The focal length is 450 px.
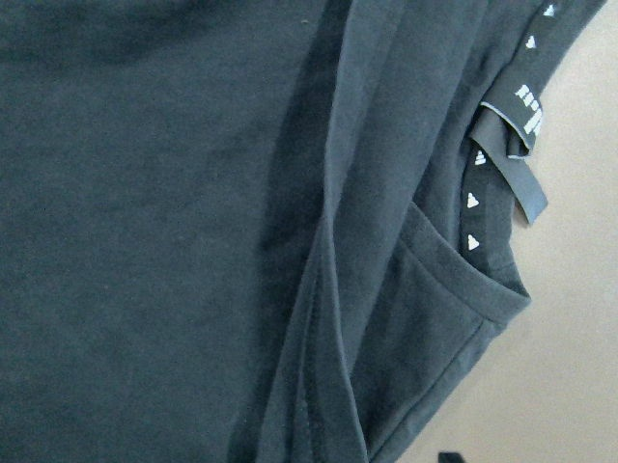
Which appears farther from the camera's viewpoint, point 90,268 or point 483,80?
point 483,80

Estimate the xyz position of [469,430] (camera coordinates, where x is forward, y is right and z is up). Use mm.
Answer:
(210, 75, -94)

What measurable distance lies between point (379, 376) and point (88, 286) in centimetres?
12.3

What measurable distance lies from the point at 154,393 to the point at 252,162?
0.317 feet

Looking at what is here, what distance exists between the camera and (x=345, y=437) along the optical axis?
167mm

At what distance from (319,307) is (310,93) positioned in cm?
8.7

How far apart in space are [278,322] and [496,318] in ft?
0.313

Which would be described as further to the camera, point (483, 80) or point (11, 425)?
point (483, 80)

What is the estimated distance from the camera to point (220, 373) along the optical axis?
174 mm

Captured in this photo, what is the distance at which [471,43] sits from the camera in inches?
7.72

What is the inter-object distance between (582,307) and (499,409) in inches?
2.60

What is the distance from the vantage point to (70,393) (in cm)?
16.2

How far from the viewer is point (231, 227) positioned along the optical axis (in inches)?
6.96

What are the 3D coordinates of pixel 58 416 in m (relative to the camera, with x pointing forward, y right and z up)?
(0.161, -0.091, -0.067)

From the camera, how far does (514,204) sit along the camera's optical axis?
20.6cm

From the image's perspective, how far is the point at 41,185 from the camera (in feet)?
0.529

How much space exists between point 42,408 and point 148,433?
38 mm

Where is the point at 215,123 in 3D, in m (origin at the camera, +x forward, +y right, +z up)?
(0.176, -0.037, 0.042)

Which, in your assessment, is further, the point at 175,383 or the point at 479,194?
the point at 479,194

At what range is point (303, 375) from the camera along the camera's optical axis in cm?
17.1

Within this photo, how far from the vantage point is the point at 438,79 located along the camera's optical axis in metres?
0.193
